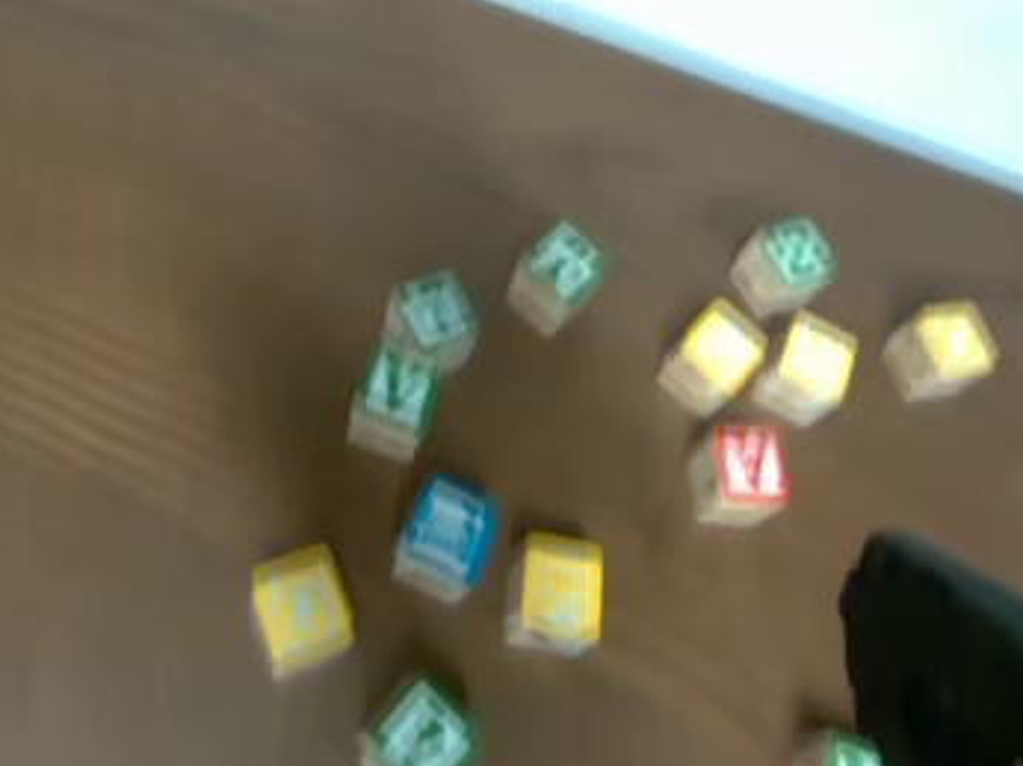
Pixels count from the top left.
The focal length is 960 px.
(1) What's the yellow cube seen at [554, 622]'s width?
Solution: approx. 1.4 inches
